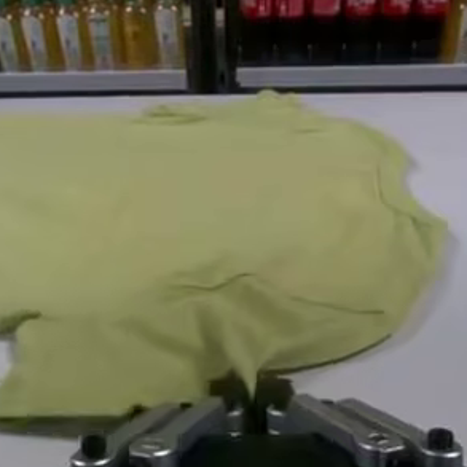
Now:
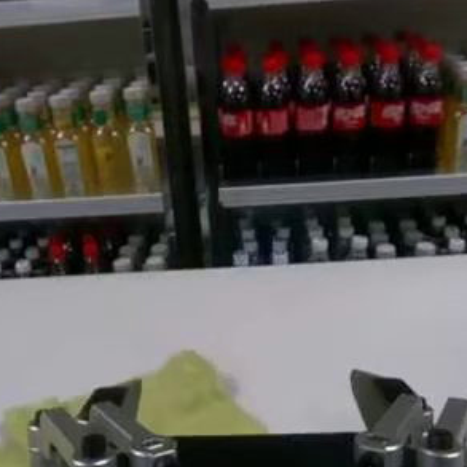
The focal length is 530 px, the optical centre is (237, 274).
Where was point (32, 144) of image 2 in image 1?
[67, 16]
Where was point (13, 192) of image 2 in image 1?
[47, 63]
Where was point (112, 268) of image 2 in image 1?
hidden
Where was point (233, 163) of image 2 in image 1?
[251, 44]
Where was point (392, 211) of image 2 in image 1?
hidden
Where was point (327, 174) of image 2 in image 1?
[337, 59]
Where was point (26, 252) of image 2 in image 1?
hidden
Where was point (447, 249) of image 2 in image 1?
hidden
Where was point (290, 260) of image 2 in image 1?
hidden
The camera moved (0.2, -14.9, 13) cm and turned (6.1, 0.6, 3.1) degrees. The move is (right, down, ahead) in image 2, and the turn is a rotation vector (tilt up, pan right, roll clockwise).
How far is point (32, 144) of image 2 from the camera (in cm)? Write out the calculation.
In image 1: (67, 16)
Lens distortion: small
With the camera's turn undone = (67, 16) rotated by (-6.1, -0.6, -3.1) degrees = (57, 91)
Parallax in y = 91 − 144 = -53 px
Pixels from centre = 91 − 274 = -183 px
Depth = (focal length × move down − pixels from centre × move ahead) ÷ parallax = (530 × (-14.9) − (-183) × 13) ÷ (-53) = (-7897 − (-2379)) ÷ (-53) = -5518 ÷ (-53) = 104.1 cm
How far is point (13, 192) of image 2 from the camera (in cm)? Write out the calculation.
In image 1: (47, 63)
Lens distortion: small
With the camera's turn undone = (47, 63) rotated by (-6.1, -0.6, -3.1) degrees = (38, 135)
Parallax in y = 135 − 192 = -57 px
Pixels from centre = 135 − 274 = -139 px
Depth = (focal length × move down − pixels from centre × move ahead) ÷ parallax = (530 × (-14.9) − (-139) × 13) ÷ (-57) = (-7897 − (-1807)) ÷ (-57) = -6090 ÷ (-57) = 106.8 cm
